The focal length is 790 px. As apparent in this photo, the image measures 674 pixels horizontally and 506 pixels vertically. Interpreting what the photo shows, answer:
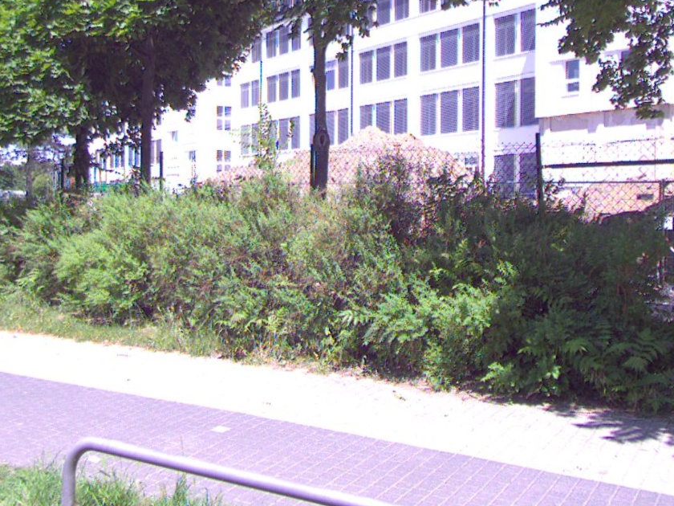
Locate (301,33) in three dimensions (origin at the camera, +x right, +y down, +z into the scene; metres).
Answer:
(-0.44, -2.57, 9.51)

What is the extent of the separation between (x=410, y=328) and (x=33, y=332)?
4.41m

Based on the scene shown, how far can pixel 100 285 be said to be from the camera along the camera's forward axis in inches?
357

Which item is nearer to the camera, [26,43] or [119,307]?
[119,307]

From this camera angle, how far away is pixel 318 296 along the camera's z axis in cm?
775

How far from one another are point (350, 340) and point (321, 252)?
1206 mm

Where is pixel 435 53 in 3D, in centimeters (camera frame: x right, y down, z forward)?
(646, -1280, 5325)

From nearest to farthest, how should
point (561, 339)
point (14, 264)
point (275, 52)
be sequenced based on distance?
point (561, 339), point (14, 264), point (275, 52)

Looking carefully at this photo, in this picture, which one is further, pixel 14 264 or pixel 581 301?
pixel 14 264

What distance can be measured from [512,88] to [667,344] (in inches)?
1708

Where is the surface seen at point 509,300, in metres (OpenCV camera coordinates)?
(1.41, 0.37, 6.76)

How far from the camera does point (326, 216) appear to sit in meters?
7.68

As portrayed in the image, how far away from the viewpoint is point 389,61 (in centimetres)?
5699

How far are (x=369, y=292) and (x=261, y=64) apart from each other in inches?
2568

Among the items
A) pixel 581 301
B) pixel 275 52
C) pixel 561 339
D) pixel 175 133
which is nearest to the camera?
pixel 561 339

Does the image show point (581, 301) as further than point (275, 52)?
No

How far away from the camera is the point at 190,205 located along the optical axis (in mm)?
8630

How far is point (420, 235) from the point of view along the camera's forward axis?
25.7ft

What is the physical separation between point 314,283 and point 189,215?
2009mm

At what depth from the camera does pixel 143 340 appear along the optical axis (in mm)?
8255

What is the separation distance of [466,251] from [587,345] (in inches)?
57.5

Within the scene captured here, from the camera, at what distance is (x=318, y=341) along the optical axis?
764 cm

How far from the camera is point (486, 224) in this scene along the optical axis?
6.80 metres
